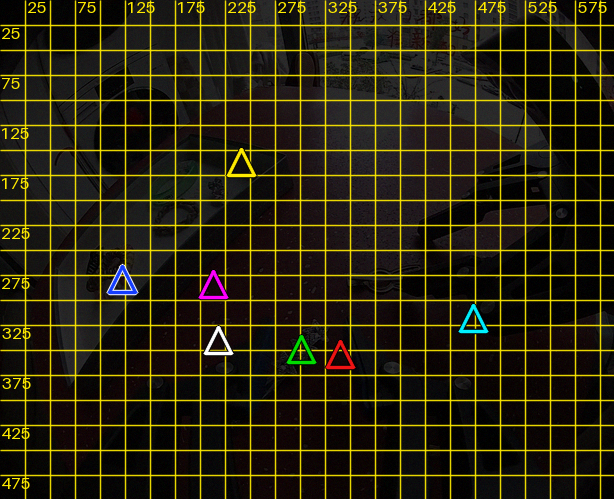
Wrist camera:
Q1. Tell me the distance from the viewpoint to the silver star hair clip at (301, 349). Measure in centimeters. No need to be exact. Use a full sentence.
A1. The range from the camera to the silver star hair clip at (301, 349) is 14cm.

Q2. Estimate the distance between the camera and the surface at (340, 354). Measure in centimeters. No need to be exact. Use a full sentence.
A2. The camera is separated from the surface at (340, 354) by 14cm.

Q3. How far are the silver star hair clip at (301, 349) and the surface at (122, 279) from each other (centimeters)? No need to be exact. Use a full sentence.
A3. Going straight from the silver star hair clip at (301, 349) to the surface at (122, 279) covers 19cm.

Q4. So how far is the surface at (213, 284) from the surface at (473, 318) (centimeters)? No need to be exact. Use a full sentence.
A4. As the crow flies, the surface at (213, 284) to the surface at (473, 318) is 20cm.

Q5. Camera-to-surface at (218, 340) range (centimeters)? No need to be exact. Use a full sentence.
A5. The surface at (218, 340) has a depth from the camera of 15cm.

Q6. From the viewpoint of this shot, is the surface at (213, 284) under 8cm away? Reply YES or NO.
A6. NO

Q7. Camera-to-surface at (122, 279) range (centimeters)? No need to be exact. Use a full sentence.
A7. The image puts the surface at (122, 279) at a depth of 18cm.

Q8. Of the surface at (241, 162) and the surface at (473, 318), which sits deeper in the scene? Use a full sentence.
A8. Ranking the surface at (241, 162) and the surface at (473, 318) by depth, the farther comes out as the surface at (241, 162).

